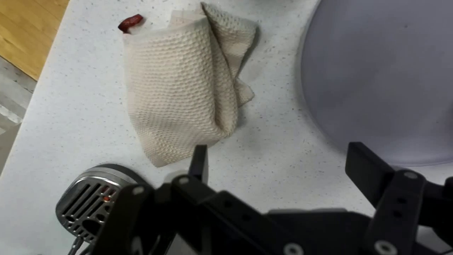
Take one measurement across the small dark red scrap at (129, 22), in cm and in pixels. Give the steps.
True size ≈ 2.8 cm
Opposite edges: (121, 30), (139, 14)
Apparent size = √((139 − 121)² + (30 − 14)²) = 24 px
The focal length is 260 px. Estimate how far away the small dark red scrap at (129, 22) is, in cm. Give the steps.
Depth = focal length × true size ÷ apparent size = 260 × 2.8 ÷ 24 = 30.3 cm
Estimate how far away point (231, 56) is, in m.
0.28
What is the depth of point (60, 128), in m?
0.41
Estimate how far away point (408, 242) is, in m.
0.07
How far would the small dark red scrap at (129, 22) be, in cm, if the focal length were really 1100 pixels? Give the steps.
Depth = focal length × true size ÷ apparent size = 1100 × 2.8 ÷ 24 = 128.3 cm
